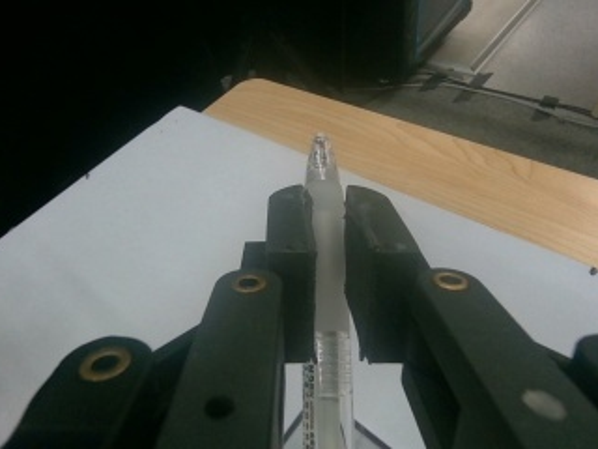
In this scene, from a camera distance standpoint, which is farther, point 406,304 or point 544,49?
point 544,49

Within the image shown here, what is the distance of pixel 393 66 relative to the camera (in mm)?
1450

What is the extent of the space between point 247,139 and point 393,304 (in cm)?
33.0

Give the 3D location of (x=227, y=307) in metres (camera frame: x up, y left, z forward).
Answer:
(-0.014, 0.012, 0.067)

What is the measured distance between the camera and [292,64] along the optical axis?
4.578ft

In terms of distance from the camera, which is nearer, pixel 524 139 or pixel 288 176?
pixel 288 176

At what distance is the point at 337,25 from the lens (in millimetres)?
1294

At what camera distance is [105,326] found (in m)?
0.278

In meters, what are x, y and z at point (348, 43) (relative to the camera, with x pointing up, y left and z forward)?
(0.609, -0.167, 1.368)

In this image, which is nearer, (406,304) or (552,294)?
(406,304)

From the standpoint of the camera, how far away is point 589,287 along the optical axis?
24.3 cm

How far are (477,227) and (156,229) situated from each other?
0.246 metres

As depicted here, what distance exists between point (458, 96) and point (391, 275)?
5.236 ft

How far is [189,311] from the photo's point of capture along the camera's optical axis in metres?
0.276

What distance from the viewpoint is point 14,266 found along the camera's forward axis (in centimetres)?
33.1

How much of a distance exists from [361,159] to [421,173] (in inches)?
2.17

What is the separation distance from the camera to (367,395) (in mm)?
223

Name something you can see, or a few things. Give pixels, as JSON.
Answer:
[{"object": "clear pen", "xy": [327, 272]}]
